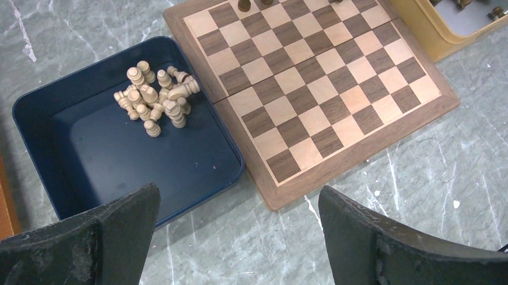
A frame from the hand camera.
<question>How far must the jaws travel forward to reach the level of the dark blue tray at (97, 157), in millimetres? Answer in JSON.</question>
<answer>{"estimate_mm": 124}</answer>
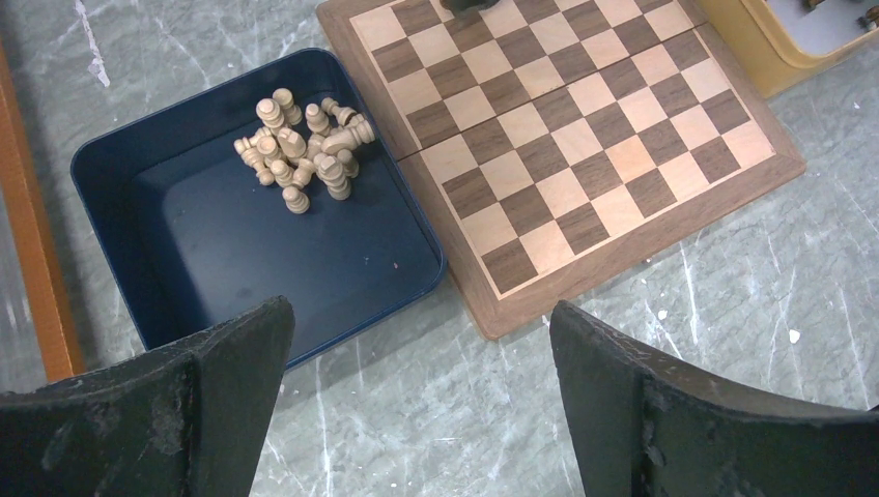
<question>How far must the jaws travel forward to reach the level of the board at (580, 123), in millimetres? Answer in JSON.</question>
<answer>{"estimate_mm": 210}</answer>
